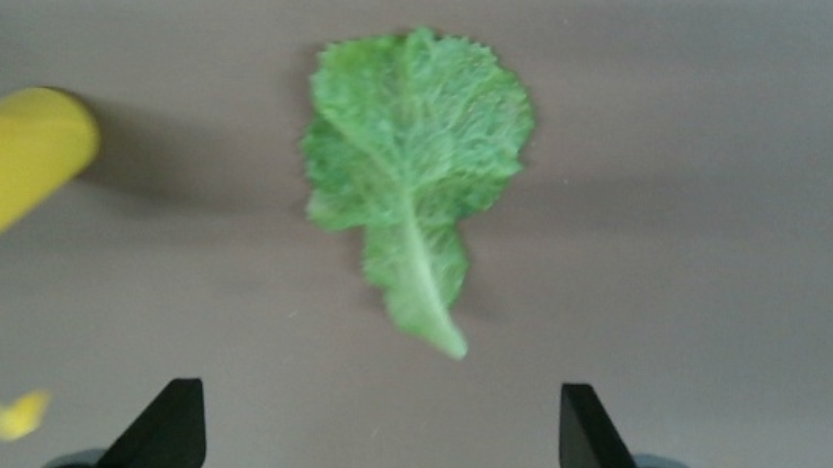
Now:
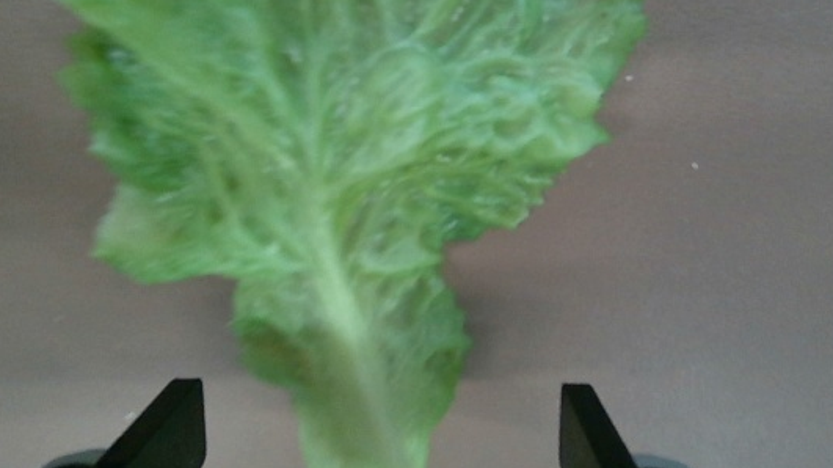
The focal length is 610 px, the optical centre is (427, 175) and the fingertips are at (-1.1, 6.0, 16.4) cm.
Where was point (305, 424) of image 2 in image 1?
[393, 295]
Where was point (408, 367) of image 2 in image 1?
[440, 270]
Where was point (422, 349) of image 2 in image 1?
[446, 263]
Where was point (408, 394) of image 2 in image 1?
[441, 283]
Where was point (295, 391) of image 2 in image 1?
[390, 279]
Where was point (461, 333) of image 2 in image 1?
[463, 260]
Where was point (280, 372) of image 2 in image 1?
[384, 271]
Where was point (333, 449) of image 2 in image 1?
[406, 307]
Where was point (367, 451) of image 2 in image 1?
[422, 307]
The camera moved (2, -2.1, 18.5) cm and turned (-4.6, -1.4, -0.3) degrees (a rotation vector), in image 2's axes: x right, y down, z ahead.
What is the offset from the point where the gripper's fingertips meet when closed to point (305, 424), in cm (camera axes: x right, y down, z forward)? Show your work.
Same point in image 1: (393, 295)
Lens distortion: small
Corrected for the turn = (393, 295) rotated by (4.6, 1.4, 0.3) degrees = (408, 245)
Shift in y = 245 − 424 = -179 px
Pixels from centre = 245 − 175 = 70 px
Depth = (focal length × move down − pixels from centre × move ahead) / shift = (610 × (-2.1) − 70 × 18.5) / (-179) = (-1281 − 1295) / (-179) = -2576 / (-179) = 14.4 cm
Right of the camera = (x − centre x) × depth / focal length = (305 − 427) × 14.4 / 610 = -2.9 cm
Down from the camera = (y − centre y) × depth / focal length = (424 − 175) × 14.4 / 610 = 5.9 cm
From the fingertips = (right, down, depth) − fingertips = (-2.9, 5.9, 14.4) − (-1.1, 6.0, 16.4) = (-1.8, -0.1, -2.0) cm
Is that point where the fingertips would close? yes
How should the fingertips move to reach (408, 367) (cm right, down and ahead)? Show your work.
Same point in image 1: (440, 270)
Lens distortion: small
Corrected for the turn = (440, 270) rotated by (4.6, 1.4, 0.3) degrees = (454, 221)
Shift in y = 221 − 367 = -146 px
Pixels from centre = 221 − 175 = 46 px
Depth = (focal length × move down − pixels from centre × move ahead) / shift = (610 × (-2.1) − 46 × 18.5) / (-146) = (-1281 − 851) / (-146) = -2132 / (-146) = 14.6 cm
Right of the camera = (x − centre x) × depth / focal length = (408 − 427) × 14.6 / 610 = -0.5 cm
Down from the camera = (y − centre y) × depth / focal length = (367 − 175) × 14.6 / 610 = 4.6 cm
From the fingertips = (right, down, depth) − fingertips = (-0.5, 4.6, 14.6) − (-1.1, 6.0, 16.4) = (0.6, -1.4, -1.8) cm
Is that point where the fingertips would close? maybe
